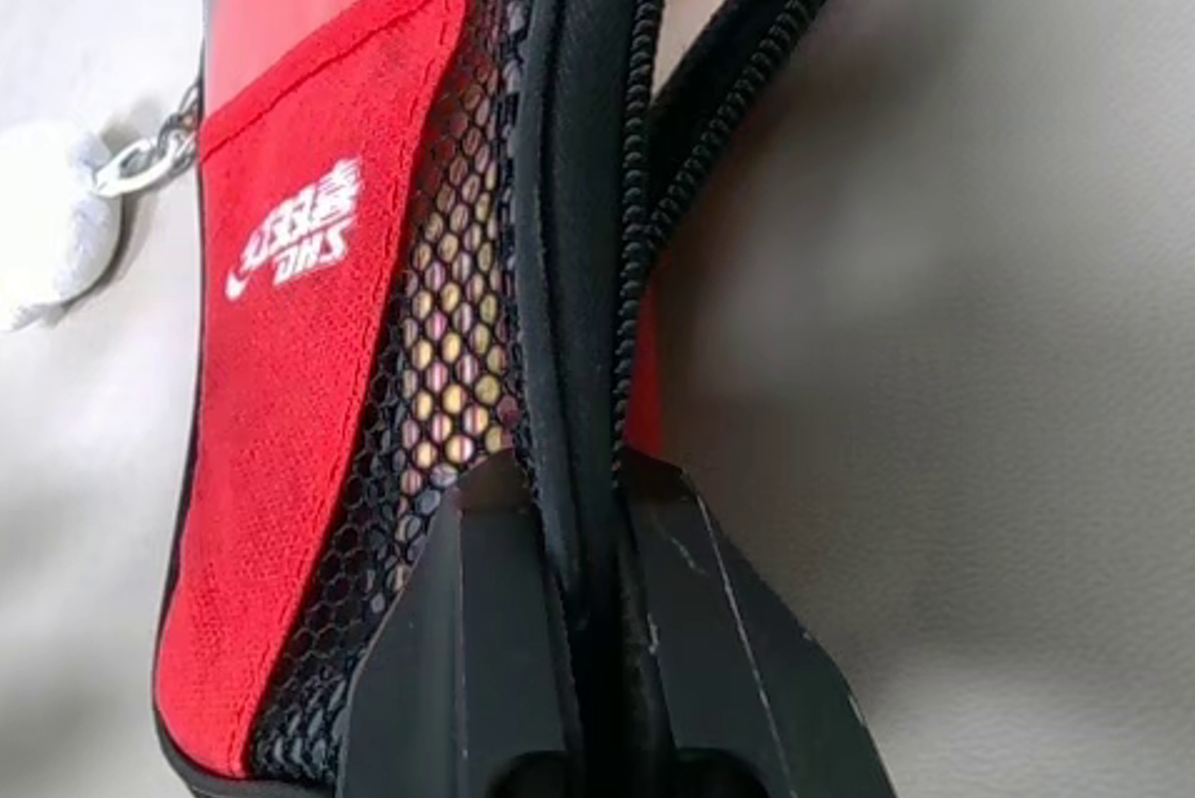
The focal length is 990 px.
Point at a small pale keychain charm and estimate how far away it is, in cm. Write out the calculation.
Pixel: (23, 223)
Endpoints: (32, 126), (101, 276)
Size in the image = sqrt((101 - 32)^2 + (276 - 126)^2) = 165 px
Real size: about 4.7 cm
Distance from the camera = focal length * real size / size in the image = 990 * 4.7 / 165 = 28.2 cm
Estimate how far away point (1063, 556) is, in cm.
10.1
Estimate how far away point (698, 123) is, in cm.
12.6
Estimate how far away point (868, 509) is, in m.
0.12
